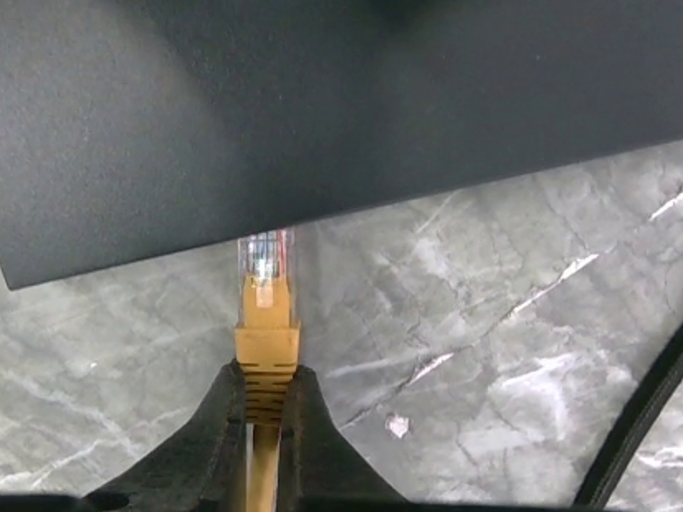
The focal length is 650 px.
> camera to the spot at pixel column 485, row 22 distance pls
The estimated depth of the spot at pixel column 485, row 22 from the camera is 11.4 cm.
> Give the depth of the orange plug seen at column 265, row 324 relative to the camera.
In this image, the depth of the orange plug seen at column 265, row 324 is roughly 13.4 cm.
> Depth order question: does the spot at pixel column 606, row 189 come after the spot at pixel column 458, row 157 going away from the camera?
yes
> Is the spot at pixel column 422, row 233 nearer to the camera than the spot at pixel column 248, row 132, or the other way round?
When the spot at pixel column 248, row 132 and the spot at pixel column 422, row 233 are compared by distance to the camera, the closer is the spot at pixel column 248, row 132.
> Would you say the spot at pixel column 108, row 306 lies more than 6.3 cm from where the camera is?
yes
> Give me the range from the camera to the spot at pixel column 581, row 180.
Along the camera's viewing axis, the spot at pixel column 581, row 180 is 15.1 cm out.
